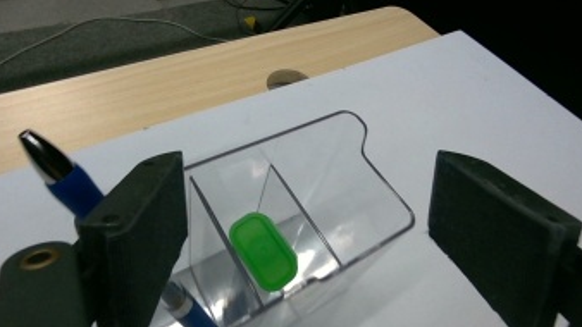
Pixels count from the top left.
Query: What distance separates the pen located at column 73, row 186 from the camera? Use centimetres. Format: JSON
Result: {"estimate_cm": 11.3}
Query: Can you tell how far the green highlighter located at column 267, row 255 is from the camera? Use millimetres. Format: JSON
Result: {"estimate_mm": 116}
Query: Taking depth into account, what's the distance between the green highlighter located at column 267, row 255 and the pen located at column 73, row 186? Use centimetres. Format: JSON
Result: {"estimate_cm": 6.3}
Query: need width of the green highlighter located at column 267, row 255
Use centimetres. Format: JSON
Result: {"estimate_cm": 1.5}
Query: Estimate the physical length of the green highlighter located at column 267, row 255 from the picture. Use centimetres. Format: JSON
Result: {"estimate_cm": 2.5}
